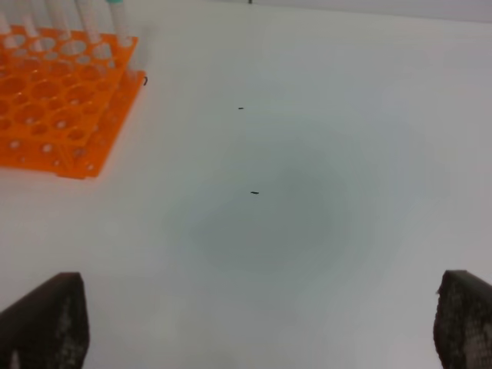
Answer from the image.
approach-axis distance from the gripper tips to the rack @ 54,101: 39 cm
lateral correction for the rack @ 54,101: left 20 cm
